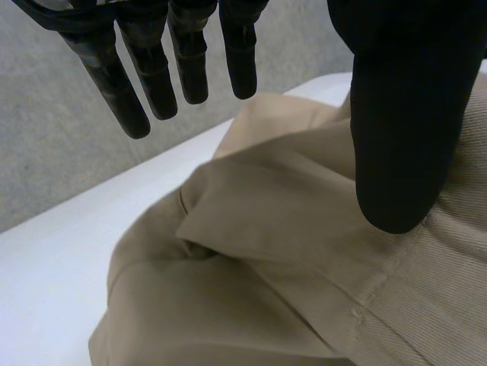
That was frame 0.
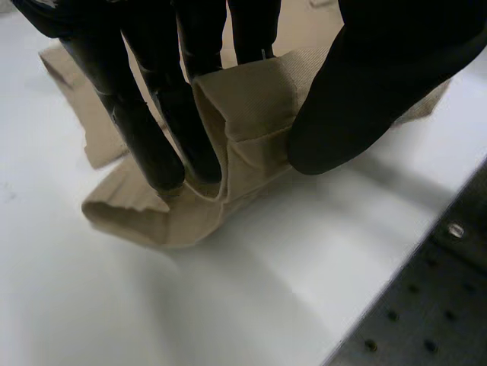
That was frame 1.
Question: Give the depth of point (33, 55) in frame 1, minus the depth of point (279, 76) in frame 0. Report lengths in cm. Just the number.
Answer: -37.8

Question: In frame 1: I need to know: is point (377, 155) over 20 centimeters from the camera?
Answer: Yes.

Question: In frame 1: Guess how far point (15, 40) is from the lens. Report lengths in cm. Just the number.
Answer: 58.3

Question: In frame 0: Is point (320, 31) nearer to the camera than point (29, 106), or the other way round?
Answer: point (29, 106)

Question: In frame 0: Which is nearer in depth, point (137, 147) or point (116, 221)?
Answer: point (116, 221)

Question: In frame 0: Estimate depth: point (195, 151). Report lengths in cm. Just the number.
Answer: 70.2

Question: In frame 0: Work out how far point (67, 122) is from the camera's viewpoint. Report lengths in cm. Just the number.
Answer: 64.0

